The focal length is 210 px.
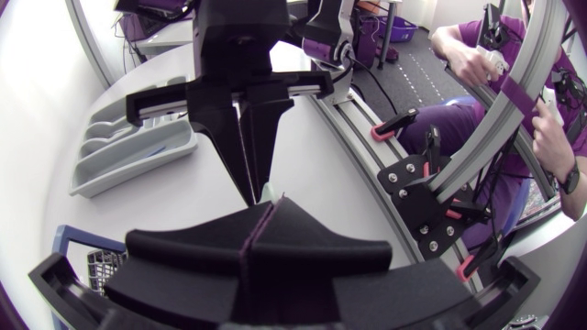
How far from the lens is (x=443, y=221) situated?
223 mm

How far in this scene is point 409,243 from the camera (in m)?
0.234

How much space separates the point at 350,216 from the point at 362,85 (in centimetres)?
159.8

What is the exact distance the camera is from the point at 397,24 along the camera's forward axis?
2.360 meters

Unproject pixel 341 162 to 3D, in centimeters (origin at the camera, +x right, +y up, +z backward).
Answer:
(9.8, -2.3, -35.0)

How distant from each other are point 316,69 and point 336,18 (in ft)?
0.384

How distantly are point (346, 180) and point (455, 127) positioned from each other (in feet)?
1.943

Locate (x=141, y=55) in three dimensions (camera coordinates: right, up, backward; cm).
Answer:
(-97.5, 64.1, -106.3)

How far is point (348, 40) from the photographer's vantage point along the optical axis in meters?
0.294

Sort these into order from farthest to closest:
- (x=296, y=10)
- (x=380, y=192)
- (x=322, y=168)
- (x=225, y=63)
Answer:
(x=296, y=10) → (x=322, y=168) → (x=380, y=192) → (x=225, y=63)

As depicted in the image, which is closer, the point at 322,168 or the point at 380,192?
the point at 380,192

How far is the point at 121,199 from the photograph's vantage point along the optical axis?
0.322 metres

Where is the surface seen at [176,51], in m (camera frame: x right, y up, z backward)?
(-0.442, 0.399, -0.698)

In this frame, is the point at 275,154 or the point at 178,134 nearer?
the point at 275,154

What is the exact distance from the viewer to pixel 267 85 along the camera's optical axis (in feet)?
0.459

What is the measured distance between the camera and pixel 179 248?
3.4 cm

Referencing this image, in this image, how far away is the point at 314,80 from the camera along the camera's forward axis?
166 millimetres

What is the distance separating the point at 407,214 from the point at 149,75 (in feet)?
2.750

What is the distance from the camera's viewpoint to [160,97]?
0.124m

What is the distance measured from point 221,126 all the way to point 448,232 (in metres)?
0.315

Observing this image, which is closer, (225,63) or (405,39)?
(225,63)

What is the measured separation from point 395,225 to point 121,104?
707mm

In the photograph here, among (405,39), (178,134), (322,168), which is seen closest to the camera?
(322,168)
